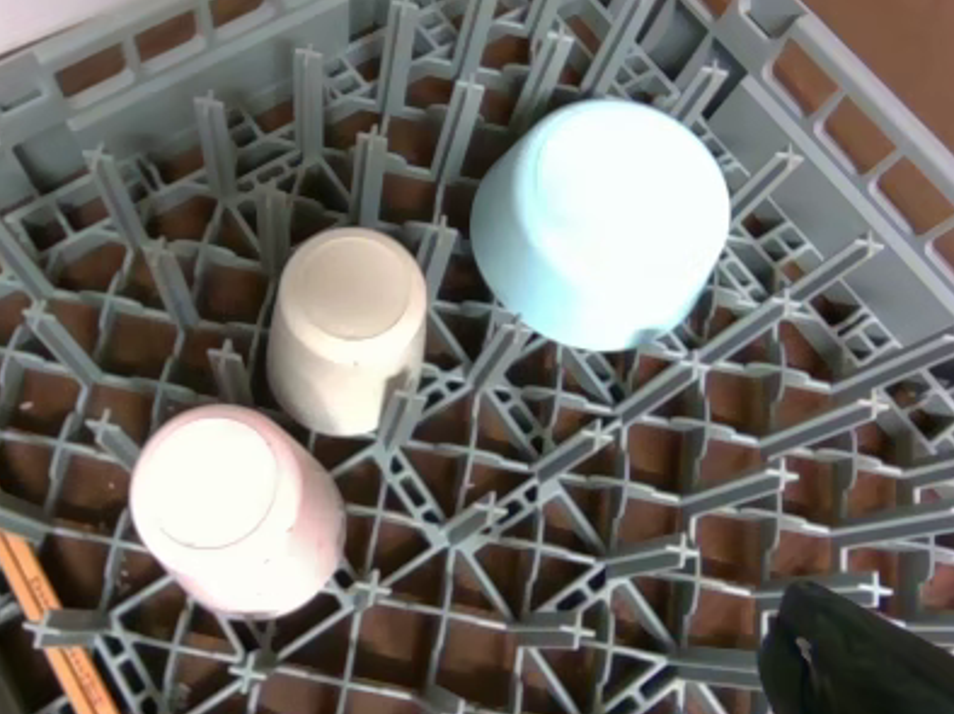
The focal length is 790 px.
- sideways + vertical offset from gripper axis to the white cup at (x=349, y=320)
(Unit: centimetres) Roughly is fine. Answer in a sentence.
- The gripper should go 1 centimeter to the left and 4 centimeters down.
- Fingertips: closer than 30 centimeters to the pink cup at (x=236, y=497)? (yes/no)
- yes
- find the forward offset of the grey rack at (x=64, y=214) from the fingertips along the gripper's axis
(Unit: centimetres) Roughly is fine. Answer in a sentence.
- Depth-wise, along the approach, the grey rack at (x=64, y=214) lies in front of the fingers by 34 centimeters.
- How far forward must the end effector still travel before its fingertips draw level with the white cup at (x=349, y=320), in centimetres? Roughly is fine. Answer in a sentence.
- In the pointing direction, the distance still to close between the jaws and the white cup at (x=349, y=320) is 21 centimeters.
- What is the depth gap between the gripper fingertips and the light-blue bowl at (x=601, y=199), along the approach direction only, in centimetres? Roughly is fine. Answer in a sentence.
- The fingertips would draw level with the light-blue bowl at (x=601, y=199) after a forward move of 27 centimeters.
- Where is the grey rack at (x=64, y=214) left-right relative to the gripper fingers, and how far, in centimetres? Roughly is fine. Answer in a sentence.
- Laterally, the grey rack at (x=64, y=214) lies away from the gripper tips by 16 centimeters to the left.
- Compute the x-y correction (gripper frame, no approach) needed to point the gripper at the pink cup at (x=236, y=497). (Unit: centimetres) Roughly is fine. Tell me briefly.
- Shift 4 centimeters to the left and 7 centimeters down.
